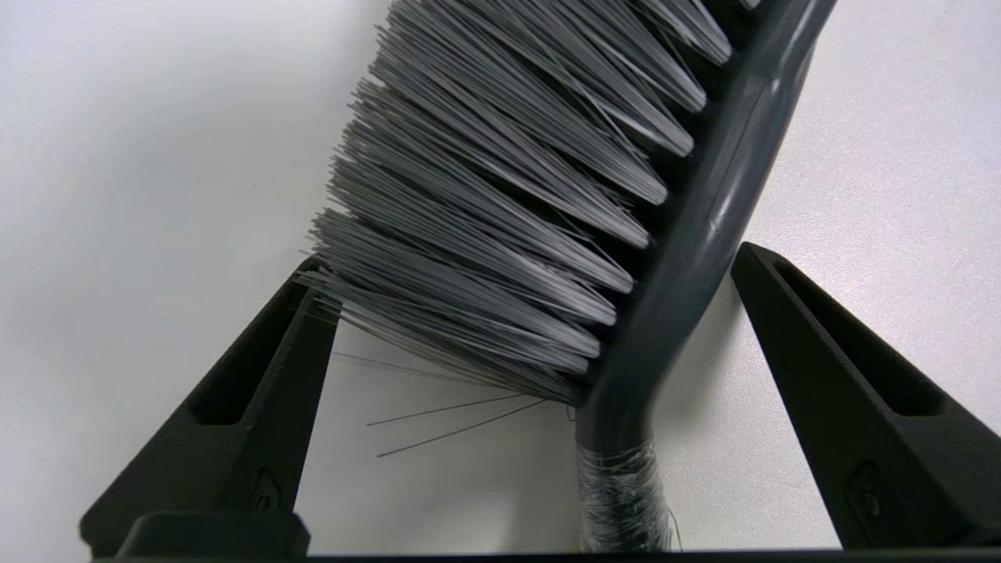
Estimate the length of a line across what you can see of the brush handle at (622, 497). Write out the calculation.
Real span ≈ 1.8 cm
Opposite edges: (581, 500), (663, 495)
Span in pixels = √((663 − 581)² + (500 − 495)²) = 82 px
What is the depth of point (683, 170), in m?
0.083
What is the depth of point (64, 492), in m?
0.141
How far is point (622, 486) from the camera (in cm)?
9.6
